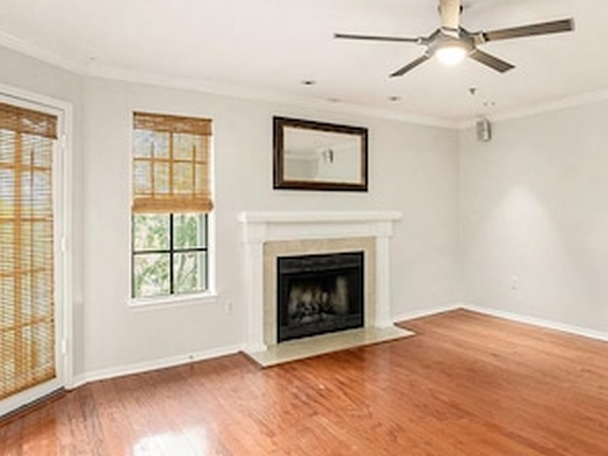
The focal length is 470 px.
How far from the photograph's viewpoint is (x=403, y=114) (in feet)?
18.1

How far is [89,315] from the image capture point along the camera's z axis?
165 inches

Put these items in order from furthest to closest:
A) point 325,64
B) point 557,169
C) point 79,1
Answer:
1. point 557,169
2. point 325,64
3. point 79,1

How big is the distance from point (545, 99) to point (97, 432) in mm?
4851

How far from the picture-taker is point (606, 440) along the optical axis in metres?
2.49

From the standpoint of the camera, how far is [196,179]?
4.54m

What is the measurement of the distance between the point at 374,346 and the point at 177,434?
214 centimetres

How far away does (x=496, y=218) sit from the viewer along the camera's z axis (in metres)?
5.46

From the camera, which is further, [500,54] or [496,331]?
[496,331]

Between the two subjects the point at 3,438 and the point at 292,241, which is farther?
the point at 292,241

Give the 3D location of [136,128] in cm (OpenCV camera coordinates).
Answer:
(-131, -84, 431)

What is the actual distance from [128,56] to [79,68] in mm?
428

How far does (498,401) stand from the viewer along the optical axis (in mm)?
3149

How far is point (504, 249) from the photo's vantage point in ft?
17.6

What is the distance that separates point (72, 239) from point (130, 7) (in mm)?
1867

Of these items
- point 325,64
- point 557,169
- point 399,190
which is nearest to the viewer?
point 325,64

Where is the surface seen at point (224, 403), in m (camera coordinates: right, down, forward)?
(-0.49, 1.23, 3.53)

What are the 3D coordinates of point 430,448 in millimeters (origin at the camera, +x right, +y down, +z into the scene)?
(755, 1263, 2620)

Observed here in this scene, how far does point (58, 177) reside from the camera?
3.89 m

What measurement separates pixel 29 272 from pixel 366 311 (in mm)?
3097

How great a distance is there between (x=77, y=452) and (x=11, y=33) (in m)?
2.63

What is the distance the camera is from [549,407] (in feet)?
9.75

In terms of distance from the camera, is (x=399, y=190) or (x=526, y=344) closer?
(x=526, y=344)
